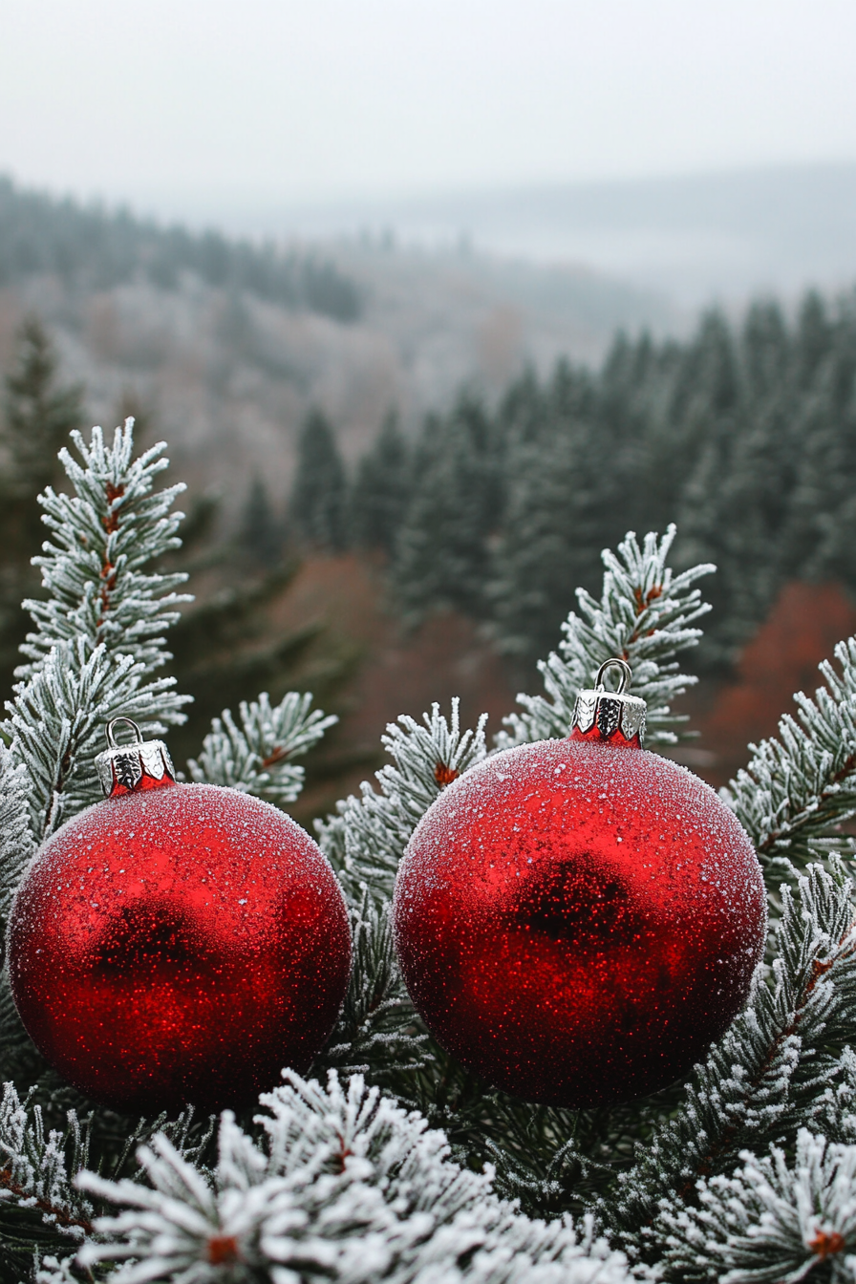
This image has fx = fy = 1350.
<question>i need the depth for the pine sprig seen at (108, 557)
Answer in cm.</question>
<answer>Roughly 30.8 cm</answer>
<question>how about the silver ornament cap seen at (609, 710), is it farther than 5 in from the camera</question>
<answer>Yes</answer>
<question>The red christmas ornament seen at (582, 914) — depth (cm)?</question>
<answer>Roughly 25.4 cm</answer>
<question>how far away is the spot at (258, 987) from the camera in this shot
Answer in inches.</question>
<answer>Roughly 10.3 in</answer>
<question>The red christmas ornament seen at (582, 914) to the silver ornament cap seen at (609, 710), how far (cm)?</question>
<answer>Roughly 4.6 cm</answer>
